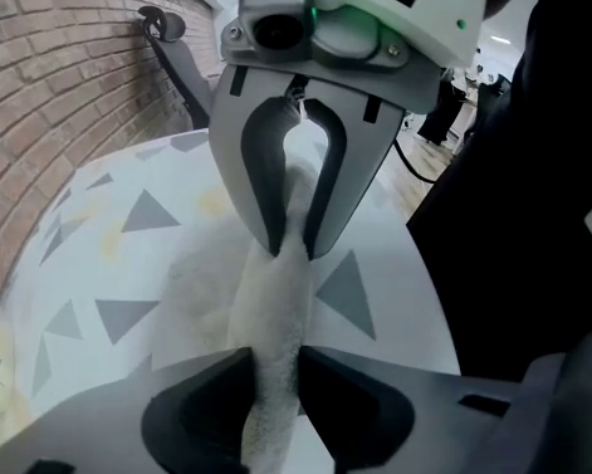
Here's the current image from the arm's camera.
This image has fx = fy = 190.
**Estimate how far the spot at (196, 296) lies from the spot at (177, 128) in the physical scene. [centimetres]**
108.0

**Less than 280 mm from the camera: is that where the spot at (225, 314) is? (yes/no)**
yes

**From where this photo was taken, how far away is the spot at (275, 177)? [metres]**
0.131

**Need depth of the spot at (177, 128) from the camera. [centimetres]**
82.8

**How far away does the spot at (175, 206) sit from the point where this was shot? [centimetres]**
19.8

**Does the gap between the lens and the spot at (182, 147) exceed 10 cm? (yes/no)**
yes

